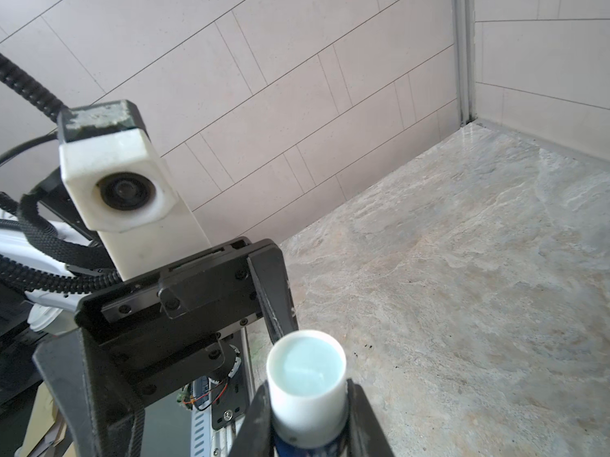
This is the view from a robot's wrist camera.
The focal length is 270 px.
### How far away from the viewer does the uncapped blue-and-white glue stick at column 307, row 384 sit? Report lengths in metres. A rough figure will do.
The camera is 0.07 metres from the uncapped blue-and-white glue stick at column 307, row 384.

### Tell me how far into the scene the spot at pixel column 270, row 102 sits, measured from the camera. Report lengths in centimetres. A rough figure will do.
I'd say 63 centimetres.

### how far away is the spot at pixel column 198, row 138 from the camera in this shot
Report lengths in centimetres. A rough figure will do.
It's about 62 centimetres away.

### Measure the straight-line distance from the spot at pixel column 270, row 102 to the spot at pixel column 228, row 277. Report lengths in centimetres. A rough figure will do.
My estimate is 55 centimetres.

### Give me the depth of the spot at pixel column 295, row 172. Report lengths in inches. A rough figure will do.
Somewhere near 28 inches.

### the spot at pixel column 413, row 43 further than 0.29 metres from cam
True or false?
True

